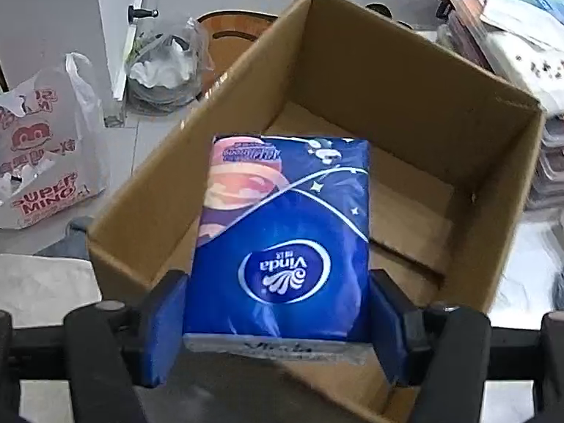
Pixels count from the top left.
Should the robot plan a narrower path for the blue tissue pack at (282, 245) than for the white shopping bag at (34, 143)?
yes
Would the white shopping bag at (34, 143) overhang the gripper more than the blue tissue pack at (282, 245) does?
yes
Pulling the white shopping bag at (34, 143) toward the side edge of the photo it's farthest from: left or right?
right
